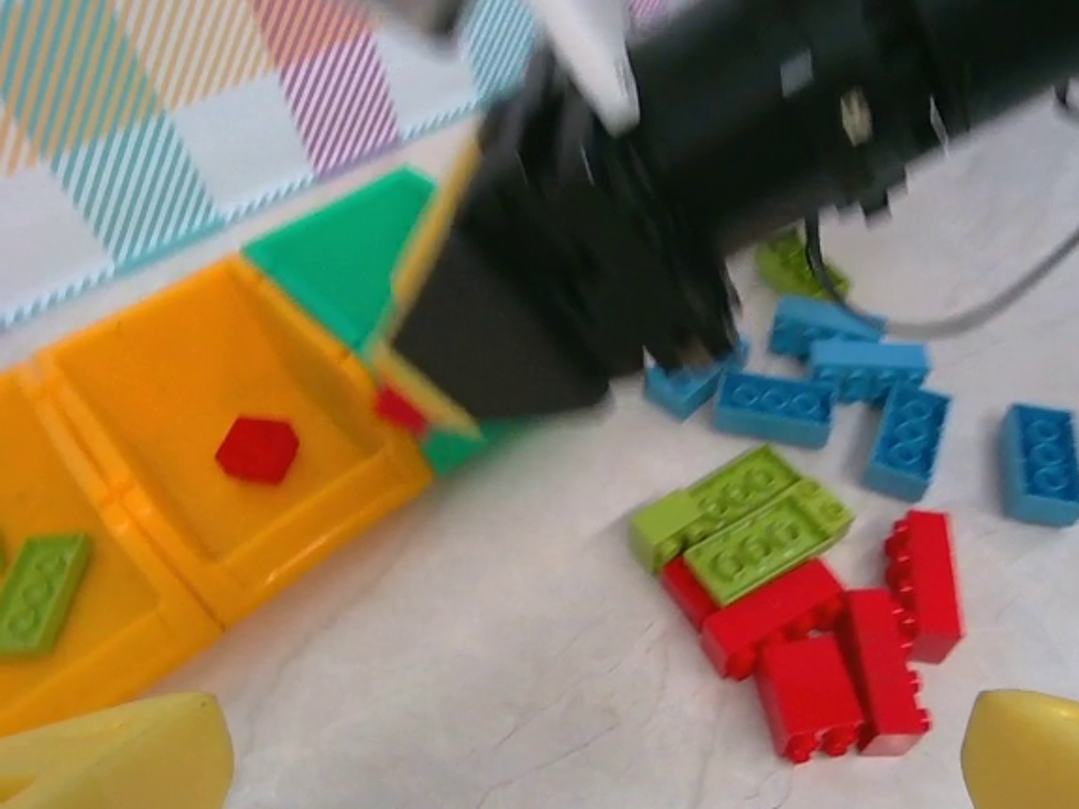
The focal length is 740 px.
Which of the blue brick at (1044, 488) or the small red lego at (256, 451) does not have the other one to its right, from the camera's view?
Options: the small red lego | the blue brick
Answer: the blue brick
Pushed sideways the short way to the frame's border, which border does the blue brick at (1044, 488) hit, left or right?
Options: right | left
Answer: right
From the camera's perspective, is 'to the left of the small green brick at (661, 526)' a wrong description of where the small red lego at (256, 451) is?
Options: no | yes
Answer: no
